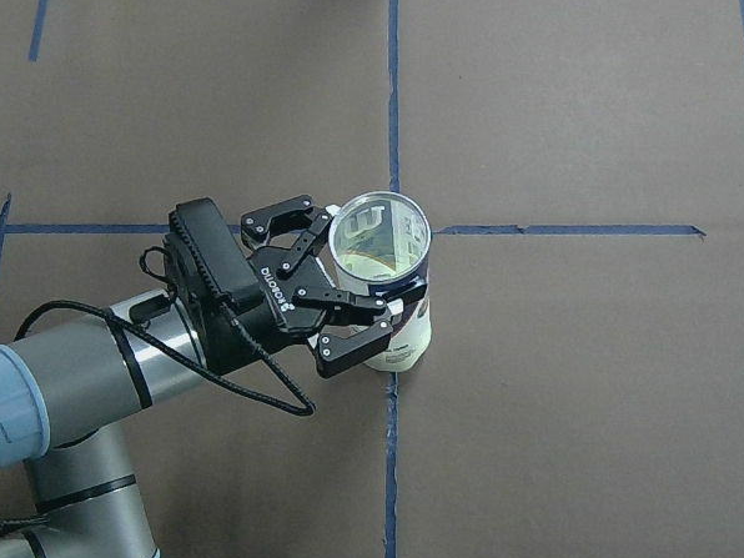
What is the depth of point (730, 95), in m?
0.963
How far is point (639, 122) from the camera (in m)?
0.944
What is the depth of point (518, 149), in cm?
93.4
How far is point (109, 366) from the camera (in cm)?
56.9
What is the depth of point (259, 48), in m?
0.977
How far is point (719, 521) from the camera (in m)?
0.795
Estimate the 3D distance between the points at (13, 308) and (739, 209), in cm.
74.1
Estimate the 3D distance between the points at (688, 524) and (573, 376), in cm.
17.1
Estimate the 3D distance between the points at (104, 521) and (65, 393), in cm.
13.4
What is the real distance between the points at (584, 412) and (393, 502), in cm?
20.0
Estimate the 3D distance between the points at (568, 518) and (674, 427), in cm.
13.7
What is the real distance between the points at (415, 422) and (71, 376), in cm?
35.0
